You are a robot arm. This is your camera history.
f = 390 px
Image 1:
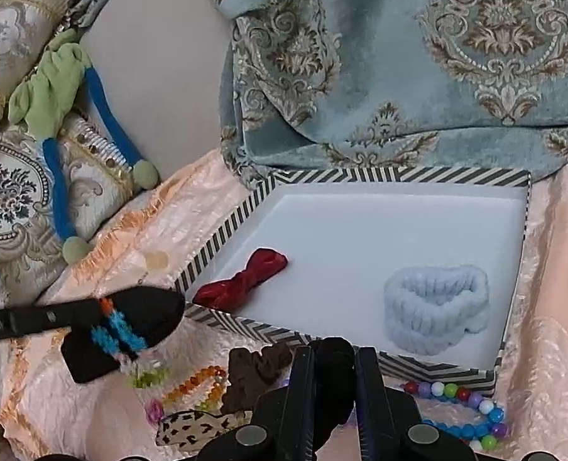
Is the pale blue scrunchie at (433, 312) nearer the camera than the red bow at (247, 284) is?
yes
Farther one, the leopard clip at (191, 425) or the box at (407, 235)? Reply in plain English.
Comparing the box at (407, 235) and the leopard clip at (191, 425), the more distant object is the box.
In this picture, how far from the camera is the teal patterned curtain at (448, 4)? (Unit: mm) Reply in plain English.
The estimated depth of the teal patterned curtain at (448, 4) from the camera is 397 millimeters.
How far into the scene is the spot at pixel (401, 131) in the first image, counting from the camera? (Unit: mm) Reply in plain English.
Relative to the camera, the spot at pixel (401, 131) in the first image sits at a depth of 491 millimeters.
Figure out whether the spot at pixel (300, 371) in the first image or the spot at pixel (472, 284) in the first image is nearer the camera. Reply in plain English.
In the comparison between the spot at pixel (472, 284) in the first image and the spot at pixel (300, 371) in the first image, the closer to the camera is the spot at pixel (300, 371) in the first image.
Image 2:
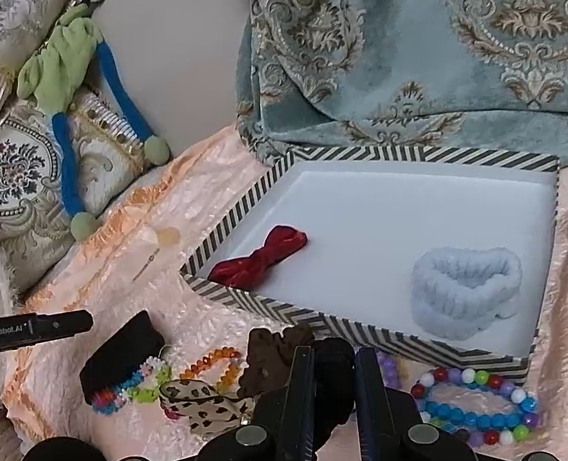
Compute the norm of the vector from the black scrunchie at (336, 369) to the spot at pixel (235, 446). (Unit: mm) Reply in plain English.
The direct distance between the black scrunchie at (336, 369) and the spot at pixel (235, 446) works out to 49 millimeters.
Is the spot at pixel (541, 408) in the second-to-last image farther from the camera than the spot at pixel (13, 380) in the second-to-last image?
no
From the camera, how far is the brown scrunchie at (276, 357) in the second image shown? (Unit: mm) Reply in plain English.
The camera depth at the brown scrunchie at (276, 357) in the second image shown is 258 millimeters.
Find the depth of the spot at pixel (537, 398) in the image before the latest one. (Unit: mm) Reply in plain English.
The estimated depth of the spot at pixel (537, 398) in the image before the latest one from the camera is 178 millimeters.
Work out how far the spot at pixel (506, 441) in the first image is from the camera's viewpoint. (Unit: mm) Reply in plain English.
The distance from the camera to the spot at pixel (506, 441) in the first image is 173 millimeters.
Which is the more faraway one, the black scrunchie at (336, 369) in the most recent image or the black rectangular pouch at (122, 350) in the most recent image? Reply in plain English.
When the black scrunchie at (336, 369) in the most recent image and the black rectangular pouch at (122, 350) in the most recent image are compared by camera distance, the farther is the black rectangular pouch.
